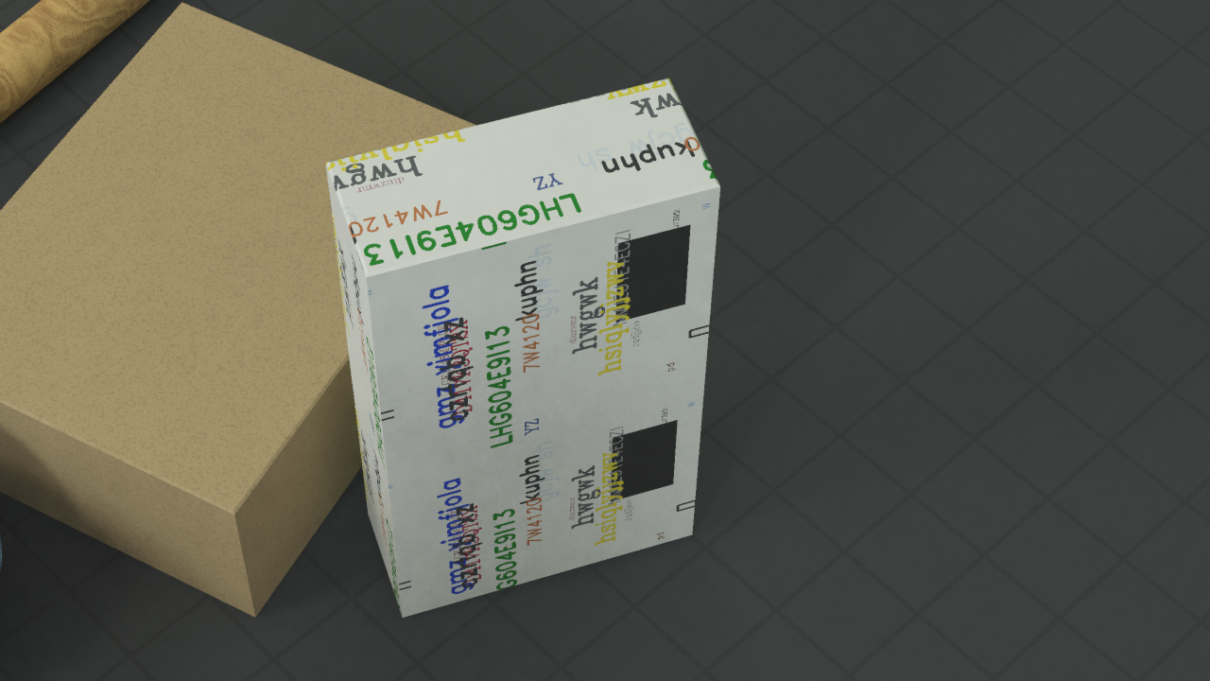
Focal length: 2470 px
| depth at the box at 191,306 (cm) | 76.3 |
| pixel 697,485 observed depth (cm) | 80.0 |
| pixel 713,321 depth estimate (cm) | 83.9 |
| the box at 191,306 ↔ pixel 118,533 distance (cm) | 7.6 |
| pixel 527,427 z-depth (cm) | 70.7 |
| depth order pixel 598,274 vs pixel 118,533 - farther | pixel 118,533 |
